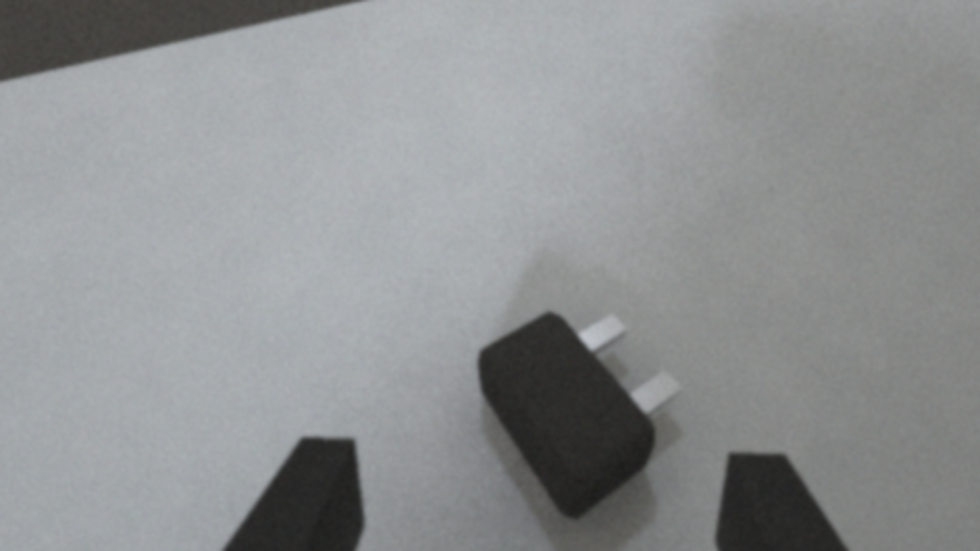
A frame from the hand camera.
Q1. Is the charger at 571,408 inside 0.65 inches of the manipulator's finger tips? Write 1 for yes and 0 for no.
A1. 0

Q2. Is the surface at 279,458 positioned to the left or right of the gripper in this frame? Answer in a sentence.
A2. With respect to the fingers, the surface at 279,458 is located on the left.

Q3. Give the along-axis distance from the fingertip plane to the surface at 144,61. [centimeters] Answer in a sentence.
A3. Depth-wise, along the approach, the surface at 144,61 lies in front of the fingers by 22.3 centimeters.

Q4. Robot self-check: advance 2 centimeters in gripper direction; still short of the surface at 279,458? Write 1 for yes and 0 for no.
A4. 1

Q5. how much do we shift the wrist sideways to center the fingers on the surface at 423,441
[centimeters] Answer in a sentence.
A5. Relative to the jaws, the side-to-side position of the surface at 423,441 is 3.1 centimeters left.

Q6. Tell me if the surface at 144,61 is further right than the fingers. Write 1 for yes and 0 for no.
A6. 0

